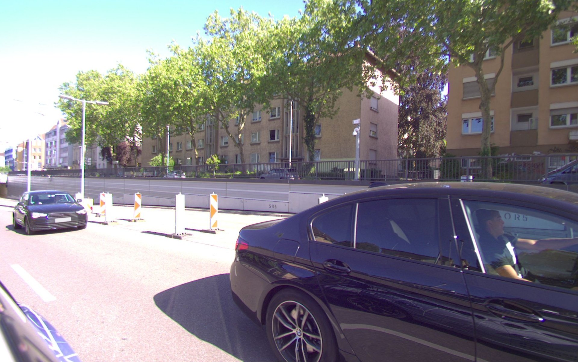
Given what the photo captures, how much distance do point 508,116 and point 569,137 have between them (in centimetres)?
372

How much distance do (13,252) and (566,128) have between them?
28.6 meters

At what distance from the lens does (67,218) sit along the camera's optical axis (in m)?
10.8

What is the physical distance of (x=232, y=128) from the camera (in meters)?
42.9

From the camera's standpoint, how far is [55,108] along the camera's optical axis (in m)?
52.4

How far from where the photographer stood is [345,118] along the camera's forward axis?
101 feet

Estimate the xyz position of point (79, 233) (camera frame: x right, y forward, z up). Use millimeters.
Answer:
(-6956, 10166, -1758)

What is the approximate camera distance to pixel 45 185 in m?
57.4

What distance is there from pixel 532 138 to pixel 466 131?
4.21 m

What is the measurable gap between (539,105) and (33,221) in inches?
1138

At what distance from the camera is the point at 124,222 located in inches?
513

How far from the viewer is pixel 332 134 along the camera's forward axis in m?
31.9

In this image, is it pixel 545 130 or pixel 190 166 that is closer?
pixel 545 130

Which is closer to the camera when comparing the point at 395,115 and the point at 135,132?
the point at 395,115

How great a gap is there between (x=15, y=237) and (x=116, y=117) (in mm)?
38768

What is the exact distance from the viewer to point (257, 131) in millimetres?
39480

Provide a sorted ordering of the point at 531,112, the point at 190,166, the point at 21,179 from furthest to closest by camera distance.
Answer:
the point at 21,179, the point at 190,166, the point at 531,112

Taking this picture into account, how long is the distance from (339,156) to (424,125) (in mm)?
16384

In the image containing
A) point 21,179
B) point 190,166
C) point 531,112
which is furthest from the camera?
point 21,179

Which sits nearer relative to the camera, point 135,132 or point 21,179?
point 135,132

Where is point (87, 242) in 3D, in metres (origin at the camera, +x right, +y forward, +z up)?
(-5.37, 8.20, -1.67)

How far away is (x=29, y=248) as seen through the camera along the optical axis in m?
7.75

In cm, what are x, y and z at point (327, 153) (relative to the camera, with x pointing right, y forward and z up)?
(456, 3226, 279)
